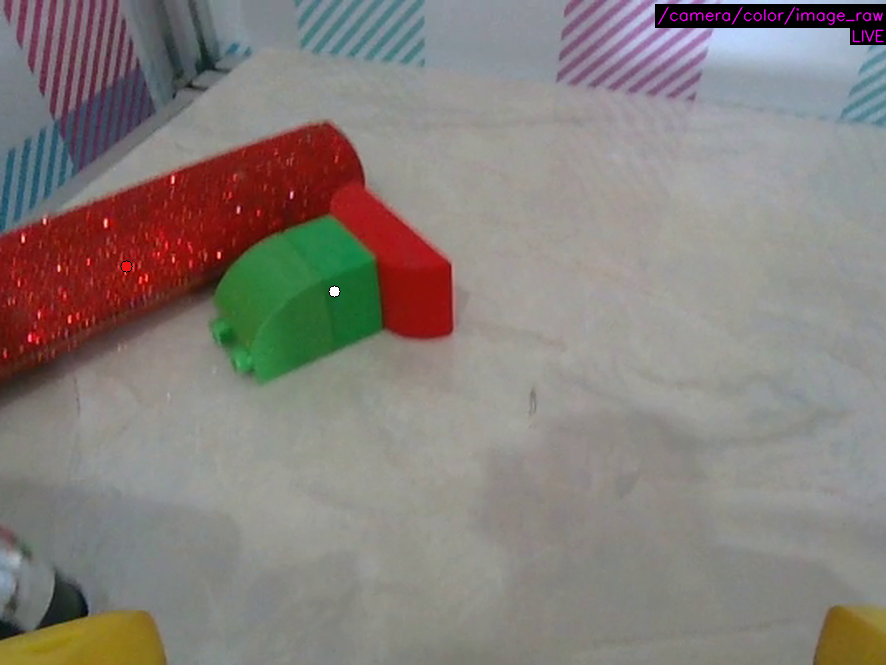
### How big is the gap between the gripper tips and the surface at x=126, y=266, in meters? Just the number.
0.185

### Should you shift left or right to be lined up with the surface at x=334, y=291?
left

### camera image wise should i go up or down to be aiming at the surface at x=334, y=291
up

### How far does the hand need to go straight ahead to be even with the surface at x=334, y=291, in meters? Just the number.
0.138

